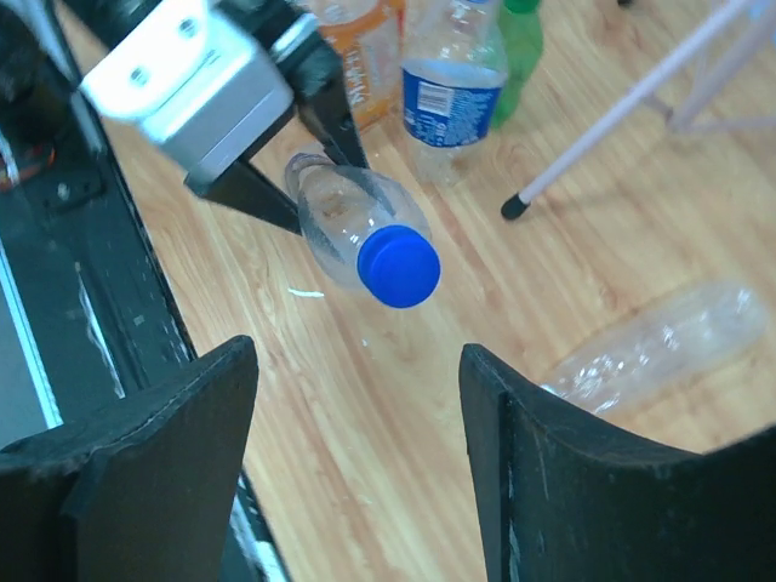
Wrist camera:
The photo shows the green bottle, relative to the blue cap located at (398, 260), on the right.
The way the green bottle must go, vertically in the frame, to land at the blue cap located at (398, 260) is down.
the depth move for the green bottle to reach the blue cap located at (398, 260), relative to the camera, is closer
